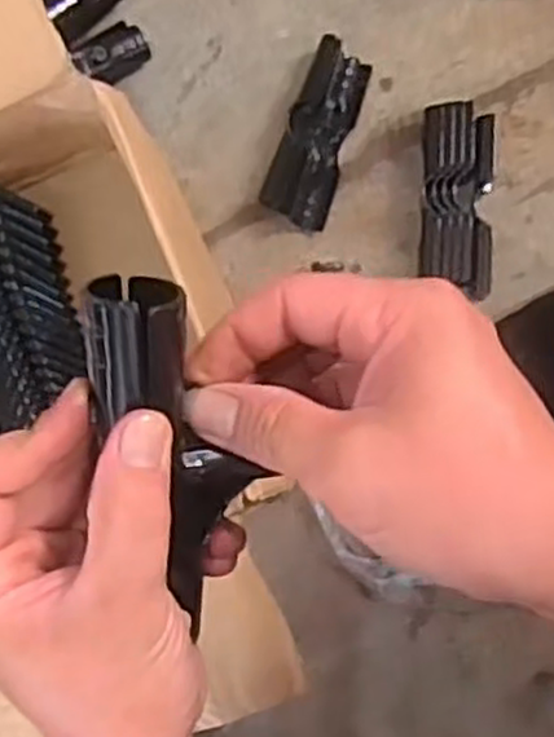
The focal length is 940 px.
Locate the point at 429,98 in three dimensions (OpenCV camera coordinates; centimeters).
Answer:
(11.6, -20.6, 75.8)

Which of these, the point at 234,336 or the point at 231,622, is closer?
the point at 234,336

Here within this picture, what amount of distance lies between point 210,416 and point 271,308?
0.04m

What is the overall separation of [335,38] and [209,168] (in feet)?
0.44

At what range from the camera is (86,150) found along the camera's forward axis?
769mm

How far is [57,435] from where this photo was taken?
0.30 m

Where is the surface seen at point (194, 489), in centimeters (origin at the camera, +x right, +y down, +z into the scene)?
(-2.8, 4.1, 31.2)

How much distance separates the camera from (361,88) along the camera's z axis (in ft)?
2.47

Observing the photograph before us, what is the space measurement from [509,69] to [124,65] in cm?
29.6

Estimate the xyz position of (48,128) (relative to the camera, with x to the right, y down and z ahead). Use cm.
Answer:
(-17.2, -17.8, 71.8)

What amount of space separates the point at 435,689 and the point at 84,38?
1.934 ft

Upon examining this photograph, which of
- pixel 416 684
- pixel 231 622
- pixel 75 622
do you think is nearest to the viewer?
pixel 75 622

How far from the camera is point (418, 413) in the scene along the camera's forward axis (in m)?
0.27

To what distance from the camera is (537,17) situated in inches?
29.42

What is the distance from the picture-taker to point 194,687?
0.31 metres

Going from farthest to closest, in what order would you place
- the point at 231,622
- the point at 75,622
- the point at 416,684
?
the point at 416,684 > the point at 231,622 > the point at 75,622

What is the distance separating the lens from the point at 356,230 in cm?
74.7

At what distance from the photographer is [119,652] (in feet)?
0.94

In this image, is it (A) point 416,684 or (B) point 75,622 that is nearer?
(B) point 75,622

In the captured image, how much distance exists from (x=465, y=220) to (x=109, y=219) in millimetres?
281

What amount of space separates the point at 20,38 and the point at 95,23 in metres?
0.15

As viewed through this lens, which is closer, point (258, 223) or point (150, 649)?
point (150, 649)

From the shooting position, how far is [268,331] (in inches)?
12.34
